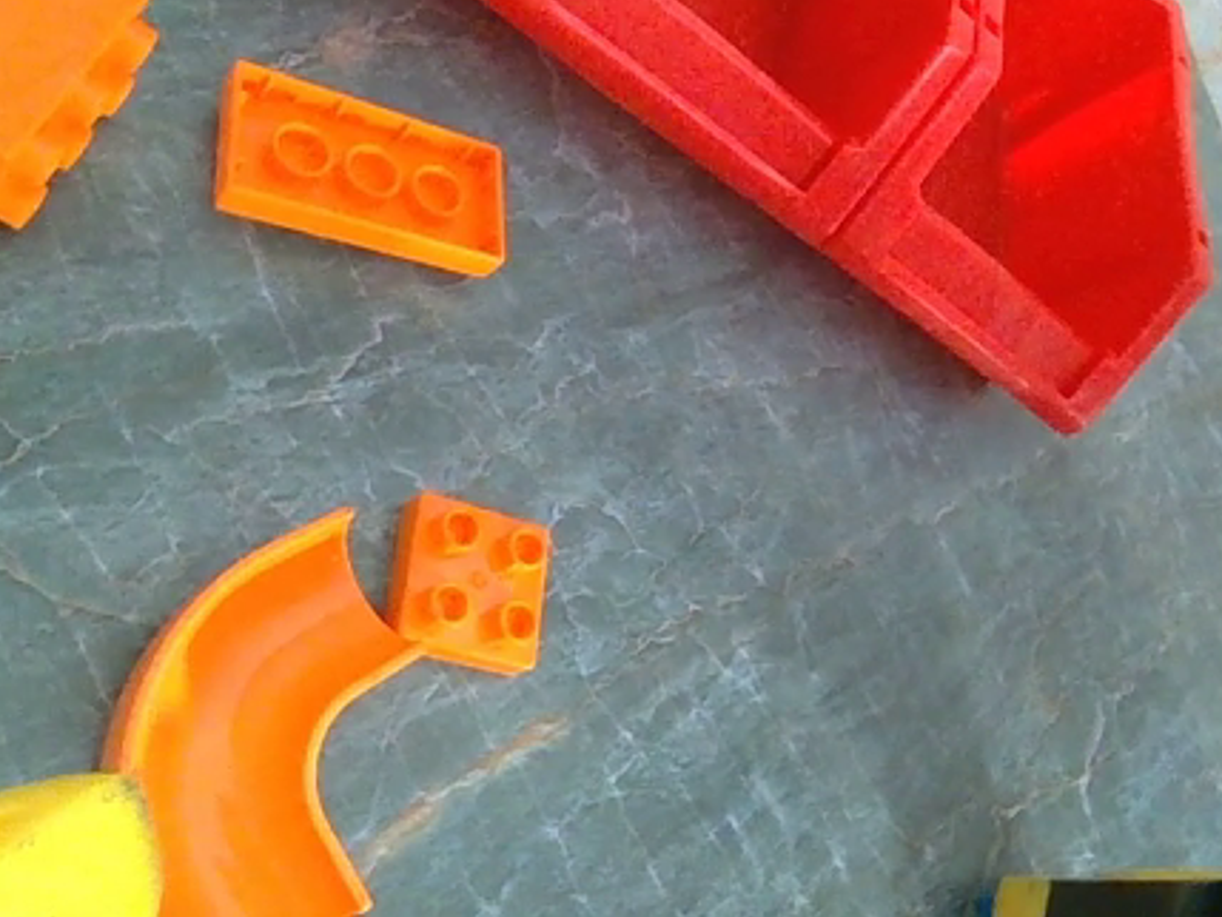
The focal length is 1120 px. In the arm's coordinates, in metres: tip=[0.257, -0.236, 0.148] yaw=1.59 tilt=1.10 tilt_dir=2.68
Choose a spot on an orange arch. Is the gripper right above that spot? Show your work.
Orange arch: pixel (254, 724)
Where the gripper would land: (197, 892)
Gap right in the image ≈ 0.005 m
Gap up in the image ≈ 0.027 m
Image right, in the arm's axes = (cos(yaw), sin(yaw)) = (cos(1.59), sin(1.59)) = (-0.019, 1.000)
Image up, in the arm's axes = (-sin(yaw), cos(yaw)) = (-1.000, -0.019)
Move = gap right × image right + gap up × image up = 0.005 × (-0.019, 1.000) + 0.027 × (-1.000, -0.019) = (-0.027, 0.004) m
New position = tip + move = (0.257, -0.236) + (-0.027, 0.004) = (0.230, -0.232) m
Distance to move = √((-0.027)² + 0.004²) = 0.027 m
Lined up (within 0.02 m)? 0.027 ≥ 0.02, so no
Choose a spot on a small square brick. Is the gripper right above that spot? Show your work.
Small square brick: pixel (471, 579)
Where the gripper would land: (197, 892)
Gap right in the image ≈ 0.045 m
Gap up in the image ≈ 0.062 m
Image right, in the arm's axes = (cos(yaw), sin(yaw)) = (cos(1.59), sin(1.59)) = (-0.019, 1.000)
Image up, in the arm's axes = (-sin(yaw), cos(yaw)) = (-1.000, -0.019)
Move = gap right × image right + gap up × image up = 0.045 × (-0.019, 1.000) + 0.062 × (-1.000, -0.019) = (-0.063, 0.044) m
New position = tip + move = (0.257, -0.236) + (-0.063, 0.044) = (0.194, -0.192) m
Distance to move = √((-0.063)² + 0.044²) = 0.077 m
Lined up (within 0.02 m)? 0.077 ≥ 0.02, so no
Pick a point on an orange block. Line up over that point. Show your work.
Orange block: pixel (12, 75)
Where the gripper would land: (197, 892)
Gap right in the image ≈ -0.060 m
Gap up in the image ≈ 0.122 m
Image right, in the arm's axes = (cos(yaw), sin(yaw)) = (cos(1.59), sin(1.59)) = (-0.019, 1.000)
Image up, in the arm's axes = (-sin(yaw), cos(yaw)) = (-1.000, -0.019)
Move = gap right × image right + gap up × image up = -0.060 × (-0.019, 1.000) + 0.122 × (-1.000, -0.019) = (-0.121, -0.062) m
New position = tip + move = (0.257, -0.236) + (-0.121, -0.062) = (0.136, -0.298) m
Distance to move = √((-0.121)² + (-0.062)²) = 0.136 m
Lined up before the move (within 0.02 m)? 0.136 ≥ 0.02, so no
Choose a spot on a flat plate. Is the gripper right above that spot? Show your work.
Flat plate: pixel (357, 169)
Where the gripper would land: (197, 892)
Gap right in the image ≈ 0.009 m
Gap up in the image ≈ 0.150 m
Image right, in the arm's axes = (cos(yaw), sin(yaw)) = (cos(1.59), sin(1.59)) = (-0.019, 1.000)
Image up, in the arm's axes = (-sin(yaw), cos(yaw)) = (-1.000, -0.019)
Move = gap right × image right + gap up × image up = 0.009 × (-0.019, 1.000) + 0.150 × (-1.000, -0.019) = (-0.150, 0.006) m
New position = tip + move = (0.257, -0.236) + (-0.150, 0.006) = (0.107, -0.230) m
Distance to move = √((-0.150)² + 0.006²) = 0.150 m
Lined up (within 0.02 m)? 0.150 ≥ 0.02, so no
